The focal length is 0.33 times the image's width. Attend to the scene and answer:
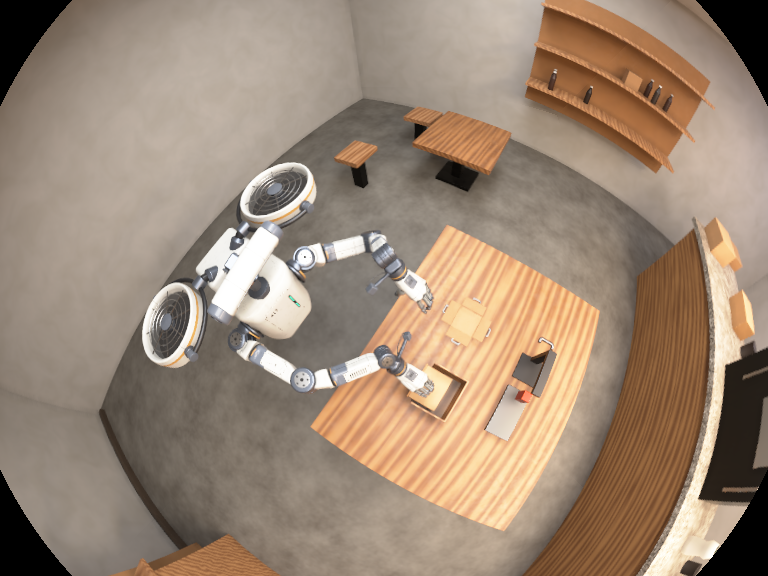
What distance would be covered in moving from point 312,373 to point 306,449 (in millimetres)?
1269

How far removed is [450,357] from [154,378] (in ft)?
9.334

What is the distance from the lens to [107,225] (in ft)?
4.410

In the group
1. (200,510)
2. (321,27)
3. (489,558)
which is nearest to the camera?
(489,558)

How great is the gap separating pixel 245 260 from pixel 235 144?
2.674m

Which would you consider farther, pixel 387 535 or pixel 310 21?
pixel 310 21

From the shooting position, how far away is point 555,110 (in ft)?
6.831

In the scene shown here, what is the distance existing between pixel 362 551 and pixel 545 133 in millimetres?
4706

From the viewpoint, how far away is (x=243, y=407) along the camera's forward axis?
1.673m

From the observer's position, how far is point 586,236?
2101 mm

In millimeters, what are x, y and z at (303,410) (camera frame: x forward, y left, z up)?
(1657, 587, -893)

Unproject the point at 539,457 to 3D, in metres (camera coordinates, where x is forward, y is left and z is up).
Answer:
(0.797, -0.677, -0.738)

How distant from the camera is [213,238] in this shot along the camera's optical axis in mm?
2442

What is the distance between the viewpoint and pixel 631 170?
6.241 ft

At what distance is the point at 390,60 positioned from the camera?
2.684 m

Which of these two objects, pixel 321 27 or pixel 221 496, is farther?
pixel 321 27

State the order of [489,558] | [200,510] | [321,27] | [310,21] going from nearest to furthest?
[489,558], [200,510], [310,21], [321,27]

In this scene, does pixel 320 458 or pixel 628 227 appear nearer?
pixel 320 458

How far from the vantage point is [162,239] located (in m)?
2.029

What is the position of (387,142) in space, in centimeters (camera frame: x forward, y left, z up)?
(286.4, -4.4, 183.0)

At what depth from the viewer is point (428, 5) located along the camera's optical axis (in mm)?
1680

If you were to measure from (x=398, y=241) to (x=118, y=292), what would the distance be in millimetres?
3068

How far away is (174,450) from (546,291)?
3.195 m
